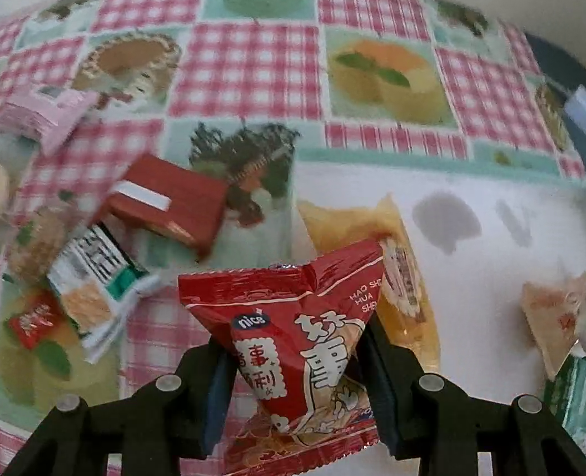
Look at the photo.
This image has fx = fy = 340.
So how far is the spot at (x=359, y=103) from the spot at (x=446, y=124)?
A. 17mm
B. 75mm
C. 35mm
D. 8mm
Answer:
B
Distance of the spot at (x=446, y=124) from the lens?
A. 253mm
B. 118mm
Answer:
A
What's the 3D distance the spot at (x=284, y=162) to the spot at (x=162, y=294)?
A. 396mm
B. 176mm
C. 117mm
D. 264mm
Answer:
C
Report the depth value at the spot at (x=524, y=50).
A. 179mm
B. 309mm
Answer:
B
